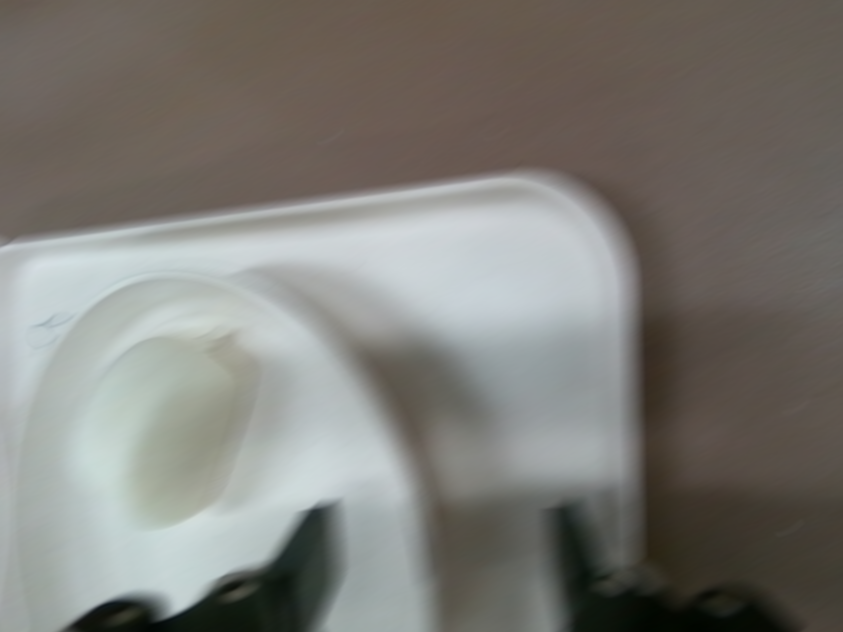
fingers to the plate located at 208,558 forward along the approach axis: 2in
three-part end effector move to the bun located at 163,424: 4in to the left, then 1in up, then 1in forward
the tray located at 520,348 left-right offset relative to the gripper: 1in to the right
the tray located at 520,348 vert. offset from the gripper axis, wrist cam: 2in up
